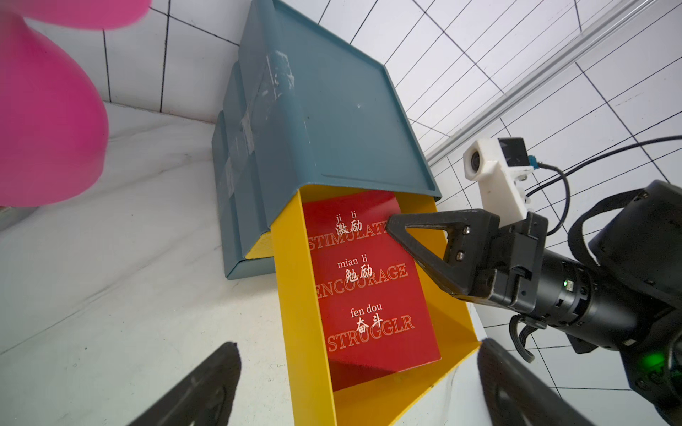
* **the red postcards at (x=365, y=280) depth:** 0.199 metres
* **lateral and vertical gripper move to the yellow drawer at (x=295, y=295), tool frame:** Left 0.039 metres, down 0.036 metres
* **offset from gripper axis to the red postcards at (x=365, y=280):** Right 0.012 metres, down 0.049 metres
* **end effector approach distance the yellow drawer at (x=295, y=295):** 0.063 metres
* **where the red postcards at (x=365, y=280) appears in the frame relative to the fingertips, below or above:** Above
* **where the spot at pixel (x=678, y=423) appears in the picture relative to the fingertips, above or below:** Below
